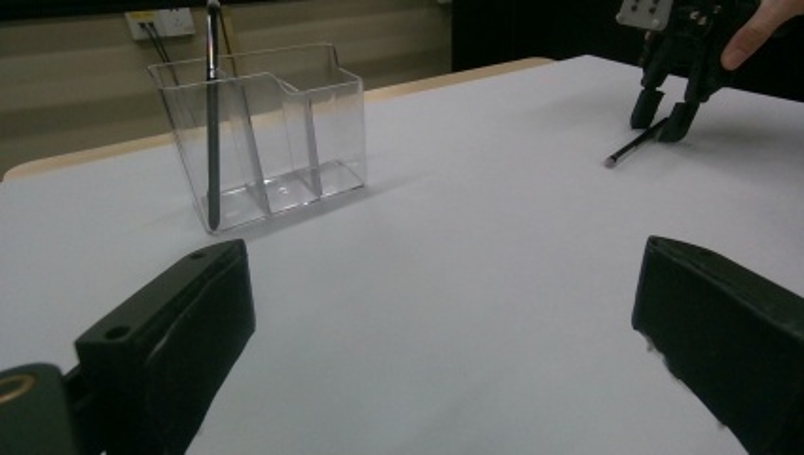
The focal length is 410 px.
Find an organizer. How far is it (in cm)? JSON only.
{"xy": [285, 95], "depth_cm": 26.2}
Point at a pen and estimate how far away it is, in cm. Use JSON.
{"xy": [651, 131], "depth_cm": 41.7}
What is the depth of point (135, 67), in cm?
124.5
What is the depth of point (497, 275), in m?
0.252
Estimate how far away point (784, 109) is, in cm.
47.9
